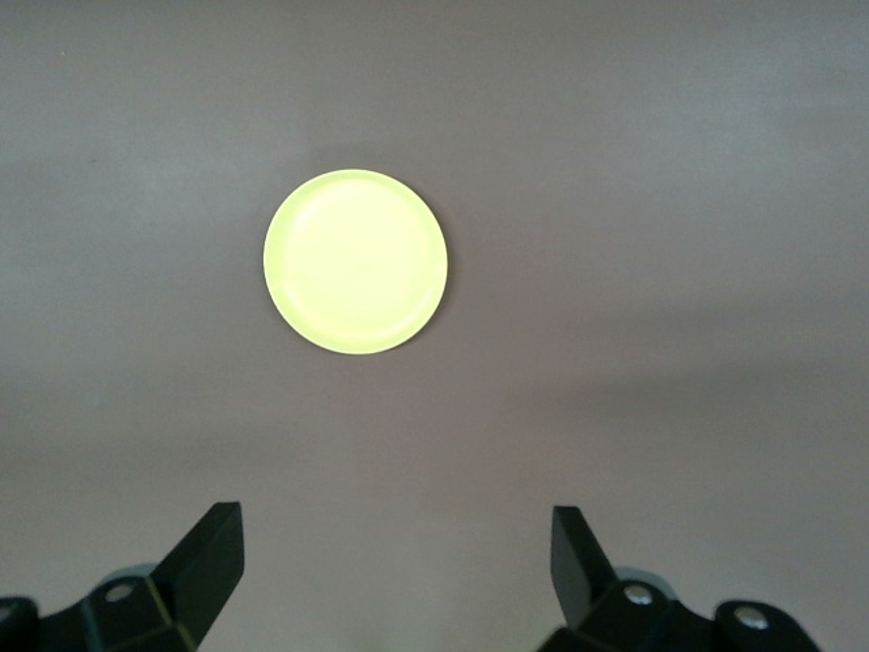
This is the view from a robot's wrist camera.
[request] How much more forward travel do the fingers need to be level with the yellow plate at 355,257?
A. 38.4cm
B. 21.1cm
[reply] A
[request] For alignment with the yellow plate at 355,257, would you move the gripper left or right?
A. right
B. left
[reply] B
